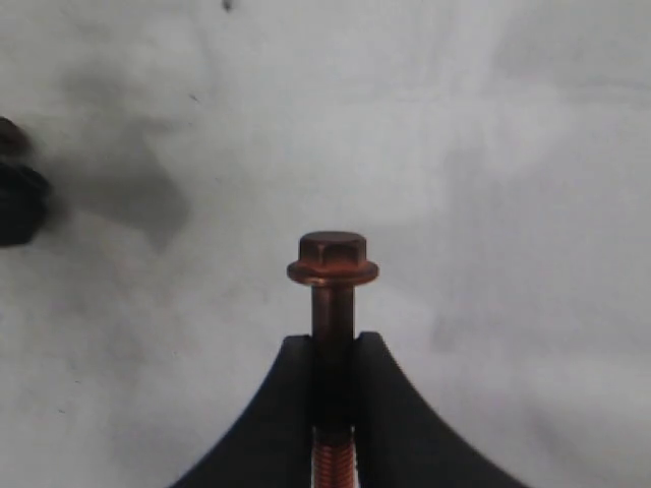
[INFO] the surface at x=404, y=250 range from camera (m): 0.246
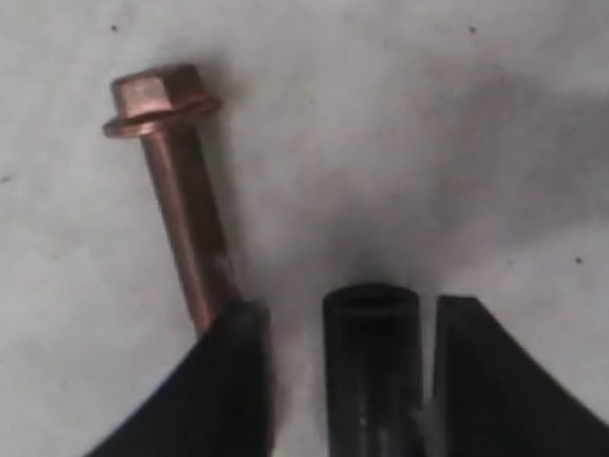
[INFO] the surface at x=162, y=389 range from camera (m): 0.093
